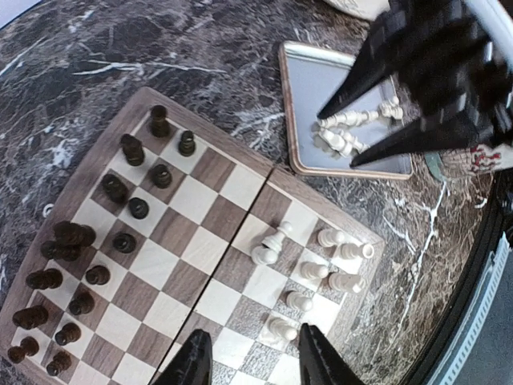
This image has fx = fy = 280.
How much approach distance remains between the fingertips and the grey tray at x=314, y=71? In cm, please. A rough figure will do.

29 cm

Along the line the hand is pointing, how far ahead of the fingertips does the white pawn at x=296, y=301 lie? In cm, please. A rough figure will do.

9 cm

Report the horizontal and vertical correction that brings the gripper in line with the grey tray at x=314, y=71. In cm, please. A rough figure will do.

right by 8 cm, then up by 10 cm

can u tell if the board at x=189, y=264 is left or right of gripper

left

how far left-right is the white pawn at x=296, y=301 relative to the hand
In cm, please. A rough figure will do.

right by 4 cm

gripper pushed 22 cm where it points... still short of the board at x=189, y=264?

no

